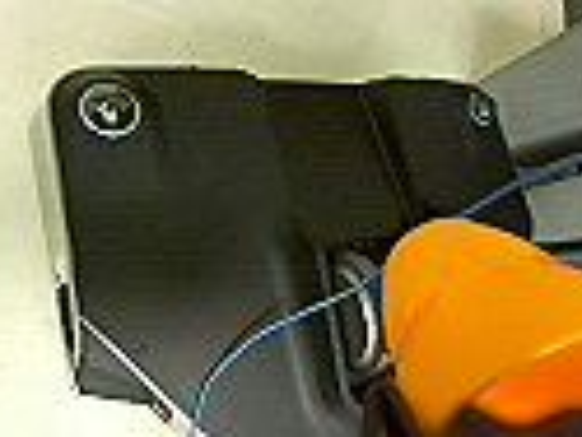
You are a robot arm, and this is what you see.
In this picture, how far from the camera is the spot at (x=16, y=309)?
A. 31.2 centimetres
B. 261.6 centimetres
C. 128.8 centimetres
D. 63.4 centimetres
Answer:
D.
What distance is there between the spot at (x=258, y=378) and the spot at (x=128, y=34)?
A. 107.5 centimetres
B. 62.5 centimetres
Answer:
B.
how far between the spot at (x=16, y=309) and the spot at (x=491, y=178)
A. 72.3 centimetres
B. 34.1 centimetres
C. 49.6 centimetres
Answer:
A.
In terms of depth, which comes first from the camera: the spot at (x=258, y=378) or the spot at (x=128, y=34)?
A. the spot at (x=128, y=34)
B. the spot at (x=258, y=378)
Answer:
B.
